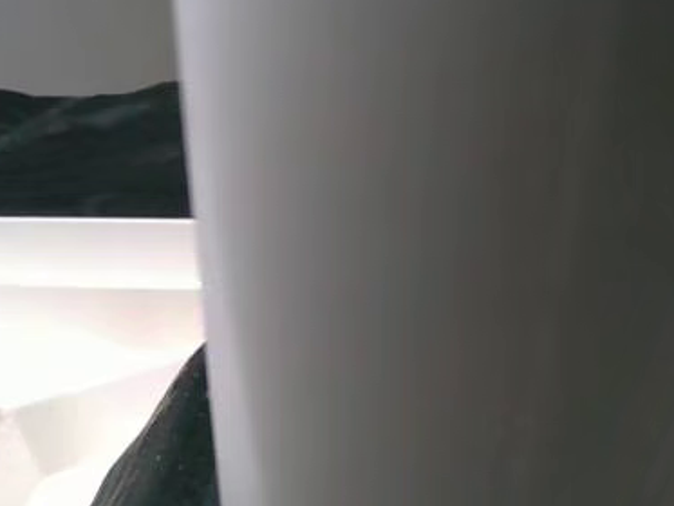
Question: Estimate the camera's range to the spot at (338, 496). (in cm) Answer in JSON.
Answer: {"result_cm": 6.3}

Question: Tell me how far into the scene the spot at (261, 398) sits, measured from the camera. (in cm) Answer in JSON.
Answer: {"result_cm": 6.6}

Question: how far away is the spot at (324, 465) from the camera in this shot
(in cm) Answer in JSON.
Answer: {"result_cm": 6.3}

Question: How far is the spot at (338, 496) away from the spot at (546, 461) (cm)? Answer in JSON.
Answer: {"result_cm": 1.8}

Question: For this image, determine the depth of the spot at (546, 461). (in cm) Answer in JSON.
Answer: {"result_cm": 5.7}

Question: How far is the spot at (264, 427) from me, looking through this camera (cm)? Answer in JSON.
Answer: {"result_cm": 6.6}

